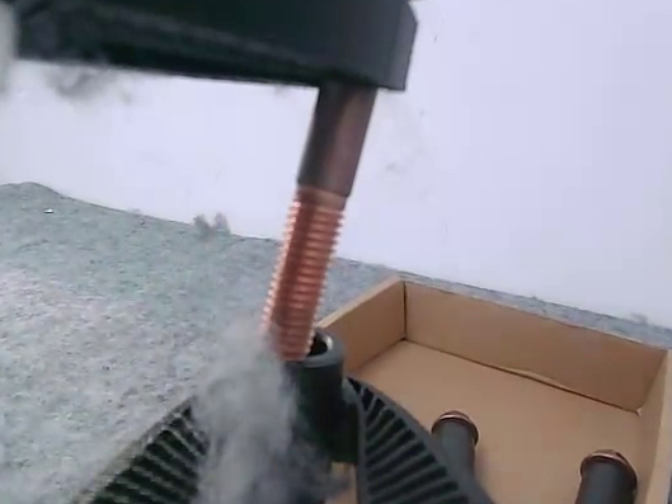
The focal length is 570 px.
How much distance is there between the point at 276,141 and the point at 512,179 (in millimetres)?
194

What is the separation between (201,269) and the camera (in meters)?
0.444

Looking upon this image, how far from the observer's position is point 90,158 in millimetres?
583

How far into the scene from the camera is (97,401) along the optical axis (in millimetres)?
275

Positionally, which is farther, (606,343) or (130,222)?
(130,222)

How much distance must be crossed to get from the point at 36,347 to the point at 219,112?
0.257 meters

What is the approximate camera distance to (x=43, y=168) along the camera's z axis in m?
0.619

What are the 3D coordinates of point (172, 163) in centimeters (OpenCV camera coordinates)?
(-15.3, -8.3, 53.7)

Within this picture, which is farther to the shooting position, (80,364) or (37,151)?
(37,151)

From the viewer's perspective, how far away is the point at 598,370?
0.288 m

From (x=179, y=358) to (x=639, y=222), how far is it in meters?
0.300

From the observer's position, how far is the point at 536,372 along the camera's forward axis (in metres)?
0.306

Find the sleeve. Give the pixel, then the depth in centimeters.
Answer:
(320, 387), 10.3 centimeters

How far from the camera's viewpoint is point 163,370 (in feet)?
1.001

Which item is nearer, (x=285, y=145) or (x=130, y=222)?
(x=285, y=145)

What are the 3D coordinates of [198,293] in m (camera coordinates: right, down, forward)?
(-0.097, 0.030, 0.402)

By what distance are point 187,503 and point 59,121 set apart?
0.591 metres

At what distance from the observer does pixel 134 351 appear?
323mm
